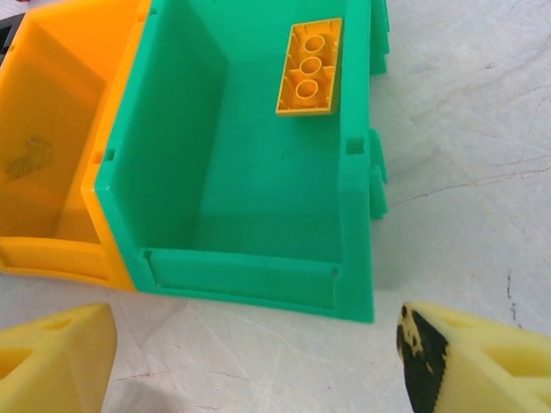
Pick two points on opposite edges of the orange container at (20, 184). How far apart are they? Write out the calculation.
True size ≈ 18.2 cm
Opposite edges: (35, 275), (57, 3)
Size in the image = √((57 - 35)² + (275 - 3)²) = 273 px
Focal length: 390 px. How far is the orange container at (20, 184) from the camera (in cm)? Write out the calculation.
Distance = focal length × true size / size in the image = 390 × 18.2 / 273 = 26.0 cm
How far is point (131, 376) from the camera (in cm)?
22.5
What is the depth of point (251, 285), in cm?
17.7
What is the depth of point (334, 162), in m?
0.222
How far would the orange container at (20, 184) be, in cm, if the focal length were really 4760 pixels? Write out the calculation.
Distance = focal length × true size / size in the image = 4760 × 18.2 / 273 = 317.3 cm
